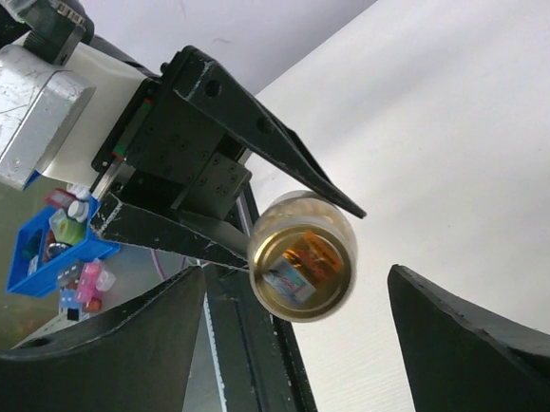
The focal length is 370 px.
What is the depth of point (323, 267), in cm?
13.8
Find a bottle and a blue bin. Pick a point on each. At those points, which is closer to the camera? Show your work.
Bottle: pixel (302, 242), depth ≈ 13.7 cm
Blue bin: pixel (41, 284), depth ≈ 92.1 cm
Depths: 13.7 < 92.1
Closer: bottle
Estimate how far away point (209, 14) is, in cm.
68.1
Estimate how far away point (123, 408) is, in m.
0.081
